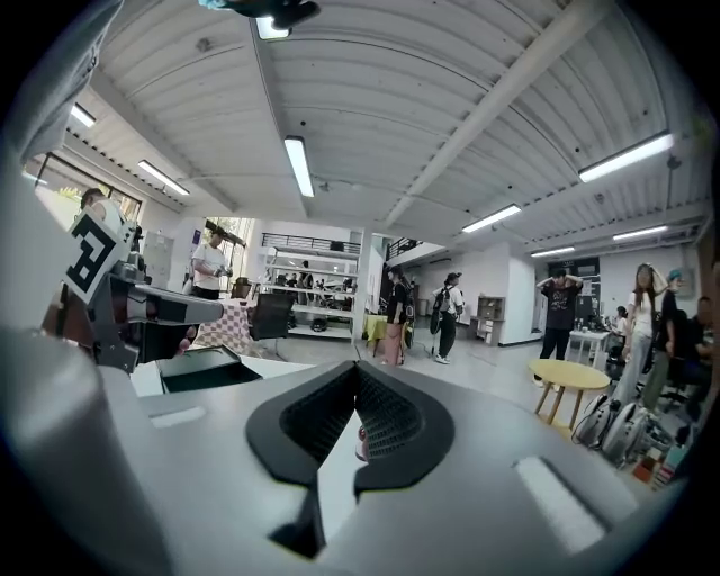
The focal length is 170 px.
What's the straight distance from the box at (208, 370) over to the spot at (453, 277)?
approx 3.44 metres
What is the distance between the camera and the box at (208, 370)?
Maybe 0.36 metres.
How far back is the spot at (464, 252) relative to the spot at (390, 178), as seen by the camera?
2.66 metres farther.
